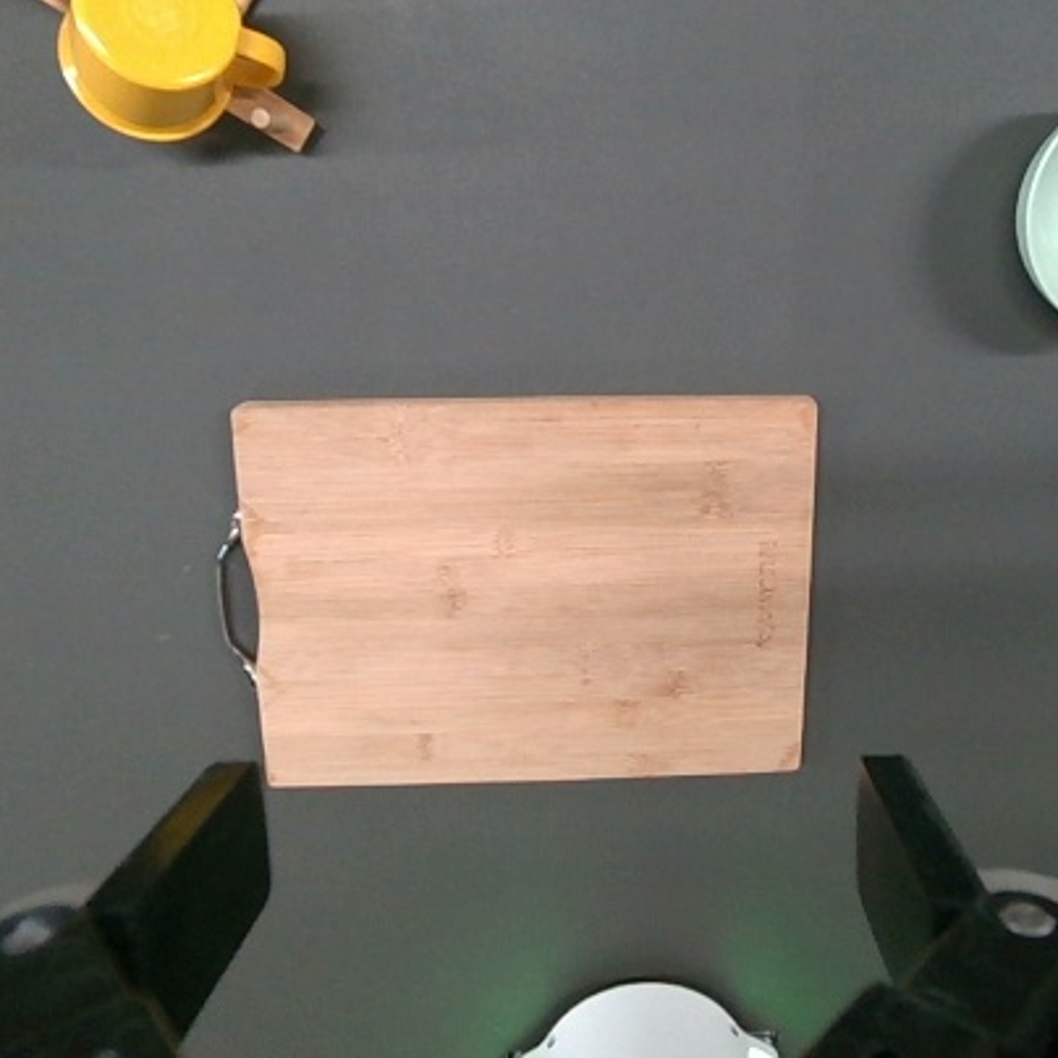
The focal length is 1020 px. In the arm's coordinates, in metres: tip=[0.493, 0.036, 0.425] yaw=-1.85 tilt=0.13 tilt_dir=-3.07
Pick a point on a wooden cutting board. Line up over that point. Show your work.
Wooden cutting board: at (511, 587)
Spot straight below the gripper: (575, 391)
Error right in the image ~ -0.042 m
Error up in the image ~ -0.115 m
Image right, in the arm's axes = (cos(yaw), sin(yaw)) = (cos(-1.85), sin(-1.85)) = (-0.276, -0.961)
Image up, in the arm's axes = (-sin(yaw), cos(yaw)) = (0.961, -0.276)
Move = error right * image right + error up * image up = -0.042 * (-0.276, -0.961) + (-0.115) * (0.961, -0.276) = (-0.099, 0.072) m
Goal = tip + move = (0.493, 0.036) + (-0.099, 0.072) = (0.394, 0.108) m
Length of the move = sqrt((-0.099)**2 + 0.072**2) = 0.122 m
Lined up already (within 0.02 m)? 0.122 >= 0.02, so no
